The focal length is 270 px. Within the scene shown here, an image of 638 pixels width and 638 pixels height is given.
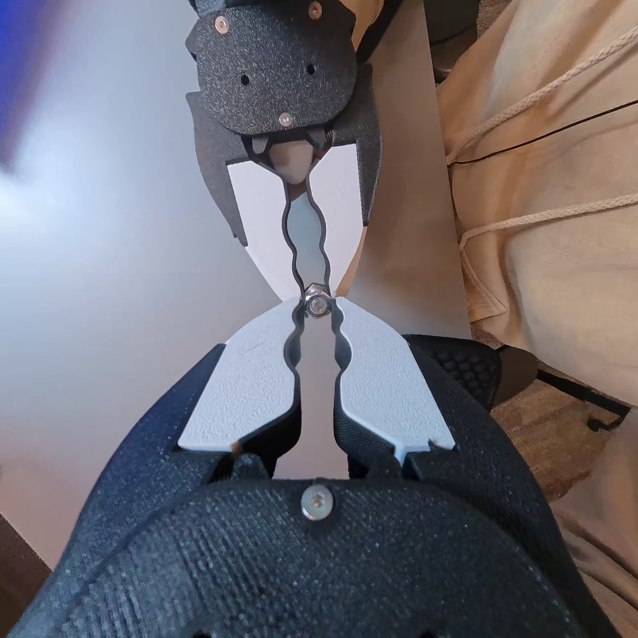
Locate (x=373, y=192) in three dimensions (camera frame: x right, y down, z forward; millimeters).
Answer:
(29, -68, 144)

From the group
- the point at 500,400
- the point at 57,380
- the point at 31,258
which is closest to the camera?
the point at 31,258

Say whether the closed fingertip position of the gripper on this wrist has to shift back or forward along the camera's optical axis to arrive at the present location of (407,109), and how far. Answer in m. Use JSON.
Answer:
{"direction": "forward", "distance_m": 0.118}

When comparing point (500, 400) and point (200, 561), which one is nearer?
point (200, 561)

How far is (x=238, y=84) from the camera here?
0.122 metres

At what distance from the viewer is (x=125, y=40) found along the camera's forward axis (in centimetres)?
21.0

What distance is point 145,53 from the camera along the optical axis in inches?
8.44

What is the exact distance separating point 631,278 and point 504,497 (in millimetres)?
237

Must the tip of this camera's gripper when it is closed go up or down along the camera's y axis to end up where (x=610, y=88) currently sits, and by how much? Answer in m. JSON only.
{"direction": "up", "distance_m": 0.141}

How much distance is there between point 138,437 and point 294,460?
0.308m

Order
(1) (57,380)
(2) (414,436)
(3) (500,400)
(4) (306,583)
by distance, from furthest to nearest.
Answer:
(3) (500,400)
(1) (57,380)
(2) (414,436)
(4) (306,583)

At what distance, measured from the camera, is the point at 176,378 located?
0.281 m

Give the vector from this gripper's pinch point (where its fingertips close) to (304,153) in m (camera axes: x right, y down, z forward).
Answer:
(-0.008, -0.088, 0.011)

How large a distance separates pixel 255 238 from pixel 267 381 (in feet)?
0.311

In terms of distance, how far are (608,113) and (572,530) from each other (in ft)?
0.998

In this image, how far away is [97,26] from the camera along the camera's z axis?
0.672ft

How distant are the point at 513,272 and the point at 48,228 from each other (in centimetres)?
43.2

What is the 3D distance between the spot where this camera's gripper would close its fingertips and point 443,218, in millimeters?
232

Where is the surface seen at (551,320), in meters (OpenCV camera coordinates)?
(0.215, 0.002, 0.248)

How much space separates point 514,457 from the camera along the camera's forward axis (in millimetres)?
61

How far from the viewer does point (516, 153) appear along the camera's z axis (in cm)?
22.9

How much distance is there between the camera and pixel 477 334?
38.3 centimetres

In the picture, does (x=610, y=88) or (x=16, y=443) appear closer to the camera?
(x=610, y=88)

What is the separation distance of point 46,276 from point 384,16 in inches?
14.69

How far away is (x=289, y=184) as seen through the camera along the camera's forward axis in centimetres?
19.1

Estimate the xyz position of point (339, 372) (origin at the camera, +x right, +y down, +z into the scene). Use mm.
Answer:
(24, 62, 314)

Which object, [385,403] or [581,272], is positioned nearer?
[385,403]
